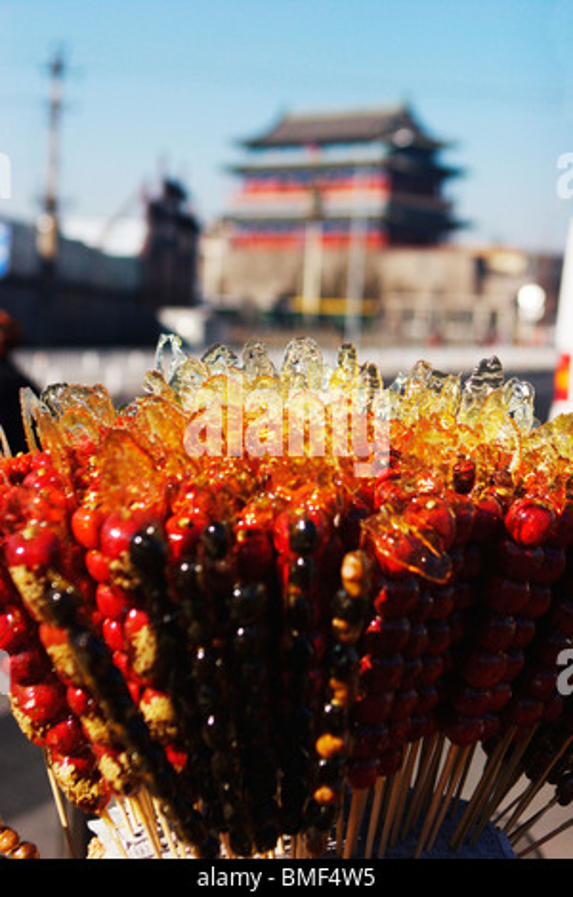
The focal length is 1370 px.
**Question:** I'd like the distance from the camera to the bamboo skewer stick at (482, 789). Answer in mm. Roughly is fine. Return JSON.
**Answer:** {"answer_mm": 854}

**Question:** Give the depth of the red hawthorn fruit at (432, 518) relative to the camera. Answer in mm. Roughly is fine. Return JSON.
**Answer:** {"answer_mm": 728}

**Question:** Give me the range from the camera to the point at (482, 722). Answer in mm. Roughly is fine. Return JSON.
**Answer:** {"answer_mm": 798}

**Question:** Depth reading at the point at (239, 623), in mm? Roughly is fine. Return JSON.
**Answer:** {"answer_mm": 706}

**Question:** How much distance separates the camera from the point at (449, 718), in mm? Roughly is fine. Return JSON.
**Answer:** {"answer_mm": 803}

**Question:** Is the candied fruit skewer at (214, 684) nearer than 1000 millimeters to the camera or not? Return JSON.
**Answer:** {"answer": true}

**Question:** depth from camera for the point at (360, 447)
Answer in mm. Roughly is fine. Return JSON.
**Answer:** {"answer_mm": 800}

